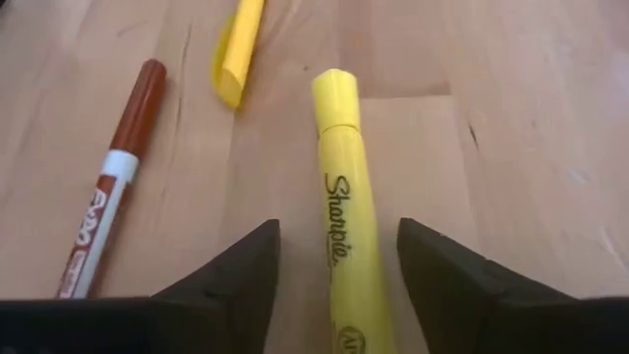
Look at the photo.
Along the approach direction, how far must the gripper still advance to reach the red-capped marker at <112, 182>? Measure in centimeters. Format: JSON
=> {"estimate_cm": 1.5}
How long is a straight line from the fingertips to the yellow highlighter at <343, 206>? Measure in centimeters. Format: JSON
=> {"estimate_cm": 1.4}
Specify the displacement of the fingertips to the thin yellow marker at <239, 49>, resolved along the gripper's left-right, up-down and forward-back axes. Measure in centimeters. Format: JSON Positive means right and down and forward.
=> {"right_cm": -4.2, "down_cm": -6.0, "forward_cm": 5.4}
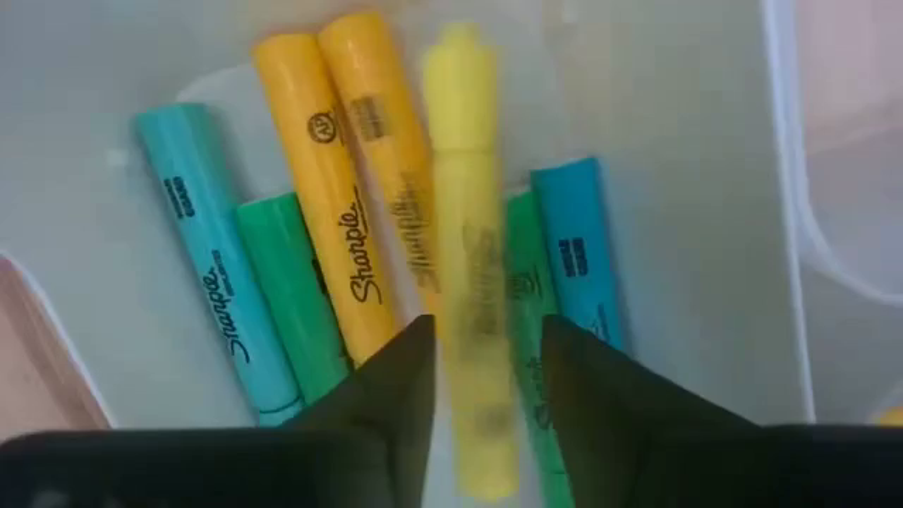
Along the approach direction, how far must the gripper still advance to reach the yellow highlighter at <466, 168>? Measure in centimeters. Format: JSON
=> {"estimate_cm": 1.3}
